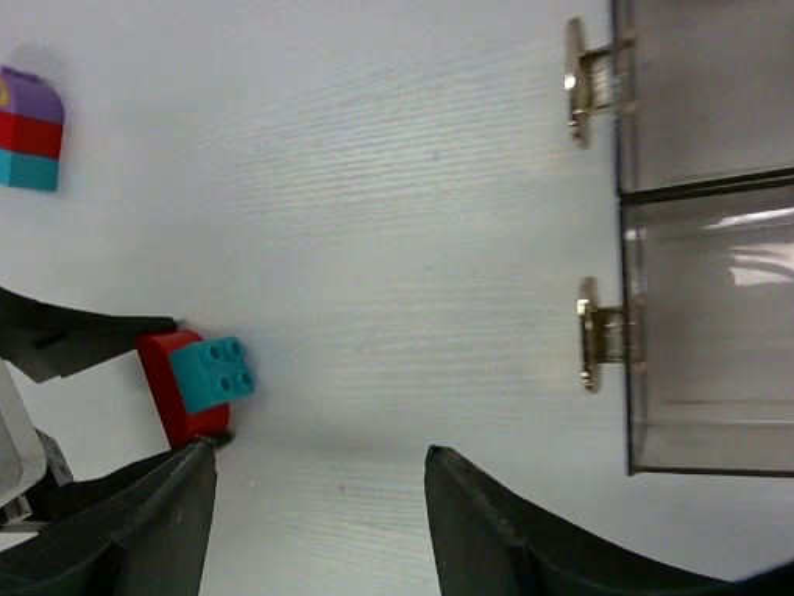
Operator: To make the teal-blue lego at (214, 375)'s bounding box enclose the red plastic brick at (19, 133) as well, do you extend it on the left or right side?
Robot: left
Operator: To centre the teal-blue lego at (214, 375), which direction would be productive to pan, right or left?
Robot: left
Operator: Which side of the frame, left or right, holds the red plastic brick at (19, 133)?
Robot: left
